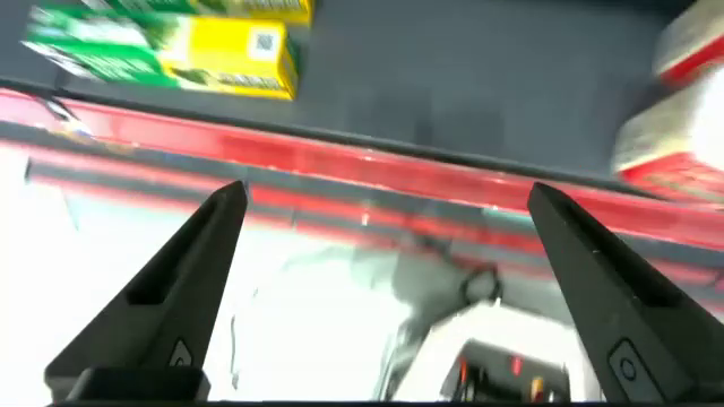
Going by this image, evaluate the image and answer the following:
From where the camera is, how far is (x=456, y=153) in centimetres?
28.0

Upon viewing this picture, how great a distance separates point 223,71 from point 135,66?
74 mm

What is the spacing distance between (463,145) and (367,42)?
0.115 m

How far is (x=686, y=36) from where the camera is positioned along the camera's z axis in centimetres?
25.3

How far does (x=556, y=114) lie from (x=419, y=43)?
120 mm

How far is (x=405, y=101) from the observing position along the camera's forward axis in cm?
28.9

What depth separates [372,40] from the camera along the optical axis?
299 millimetres

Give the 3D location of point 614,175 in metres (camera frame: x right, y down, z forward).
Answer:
(0.184, -0.026, 0.273)

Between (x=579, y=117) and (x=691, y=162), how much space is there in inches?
3.27

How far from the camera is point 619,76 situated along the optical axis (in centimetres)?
28.5

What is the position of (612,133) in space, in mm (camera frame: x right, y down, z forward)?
(187, -58, 278)

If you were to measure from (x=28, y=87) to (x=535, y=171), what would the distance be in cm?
41.7

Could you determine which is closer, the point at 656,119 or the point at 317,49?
the point at 656,119

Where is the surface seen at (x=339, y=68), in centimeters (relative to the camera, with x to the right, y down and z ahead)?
(-2.0, -11.4, 29.6)

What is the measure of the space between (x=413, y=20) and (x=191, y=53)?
6.79 inches

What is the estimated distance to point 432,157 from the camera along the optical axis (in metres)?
0.284

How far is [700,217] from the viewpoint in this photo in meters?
0.263

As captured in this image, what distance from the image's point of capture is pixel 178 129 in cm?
30.0

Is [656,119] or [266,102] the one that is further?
[266,102]

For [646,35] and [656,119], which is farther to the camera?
[646,35]

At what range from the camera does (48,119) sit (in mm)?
322
